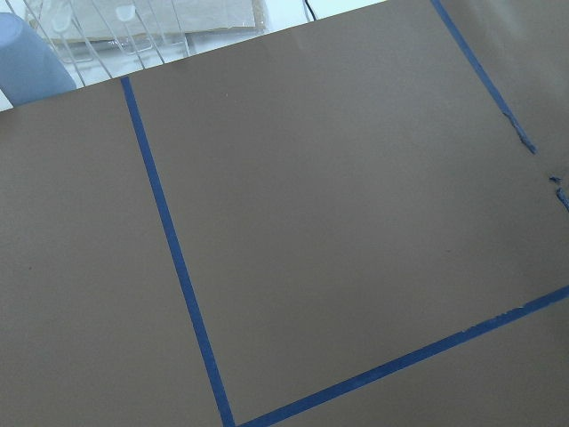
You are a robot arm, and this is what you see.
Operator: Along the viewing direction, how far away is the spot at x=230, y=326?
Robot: 15.5 inches
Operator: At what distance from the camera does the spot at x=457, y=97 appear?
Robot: 19.1 inches
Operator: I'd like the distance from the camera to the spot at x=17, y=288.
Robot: 15.8 inches
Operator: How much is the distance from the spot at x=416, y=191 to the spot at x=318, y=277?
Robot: 5.6 inches
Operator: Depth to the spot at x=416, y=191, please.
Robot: 17.5 inches
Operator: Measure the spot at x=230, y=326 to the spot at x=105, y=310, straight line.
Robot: 4.8 inches
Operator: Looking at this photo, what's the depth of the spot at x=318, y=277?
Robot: 16.2 inches
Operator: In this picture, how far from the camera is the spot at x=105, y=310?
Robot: 15.6 inches
